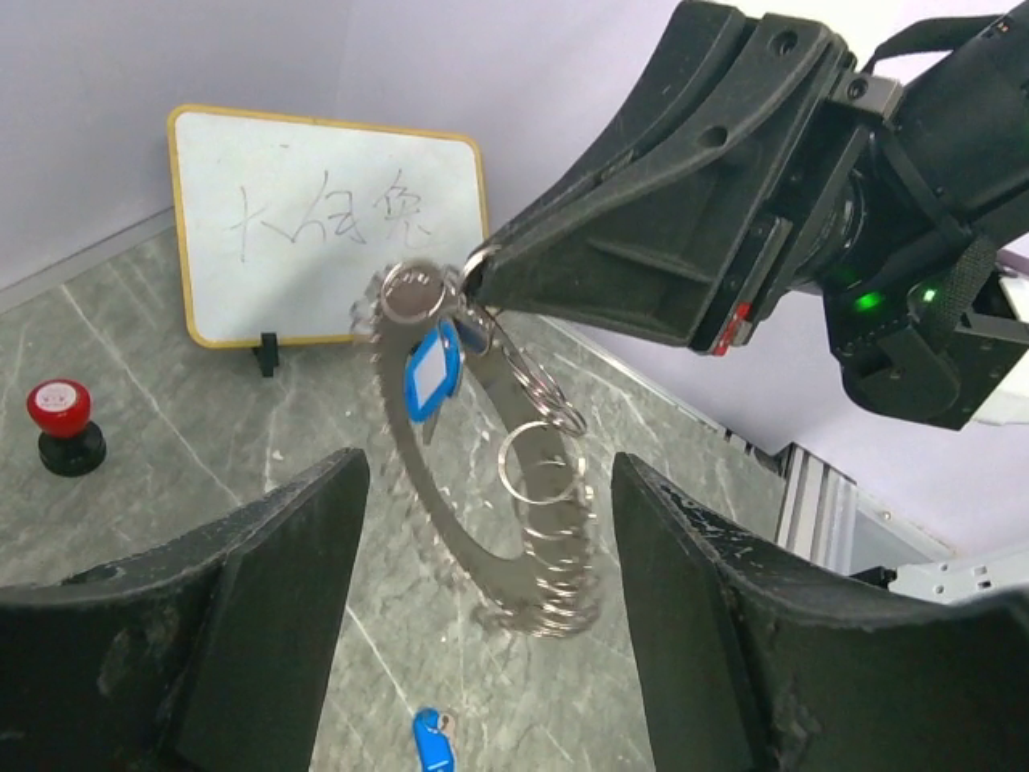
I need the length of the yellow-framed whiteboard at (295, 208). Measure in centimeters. 29.9 cm
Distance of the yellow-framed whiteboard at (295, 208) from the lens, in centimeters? 58.1 cm
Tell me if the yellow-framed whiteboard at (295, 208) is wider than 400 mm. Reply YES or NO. NO
